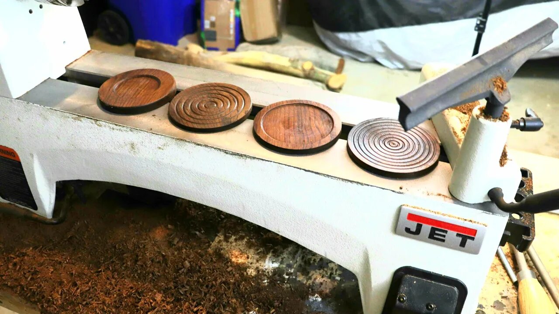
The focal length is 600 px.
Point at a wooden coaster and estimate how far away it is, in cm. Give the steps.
Position in the image: (393, 149)
Opposite edges: (348, 139), (437, 158)
Apparent size = sqrt((437 - 348)^2 + (158 - 139)^2) = 91 px
True size ≈ 10.2 cm
Distance from the camera = focal length * true size / apparent size = 600 * 10.2 / 91 = 67.3 cm
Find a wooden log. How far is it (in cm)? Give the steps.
Position in the image: (236, 59)
Opposite edges: (137, 48), (345, 80)
Apparent size = sqrt((345 - 137)^2 + (80 - 48)^2) = 210 px
True size ≈ 47.9 cm
Distance from the camera = focal length * true size / apparent size = 600 * 47.9 / 210 = 136.9 cm
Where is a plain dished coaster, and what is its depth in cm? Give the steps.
Position in the image: (297, 127)
Opposite edges: (254, 125), (340, 128)
Apparent size = sqrt((340 - 254)^2 + (128 - 125)^2) = 86 px
True size ≈ 10.0 cm
Distance from the camera = focal length * true size / apparent size = 600 * 10.0 / 86 = 69.8 cm
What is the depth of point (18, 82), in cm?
76.0
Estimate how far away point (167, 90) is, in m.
0.76
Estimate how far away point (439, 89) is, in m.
0.54
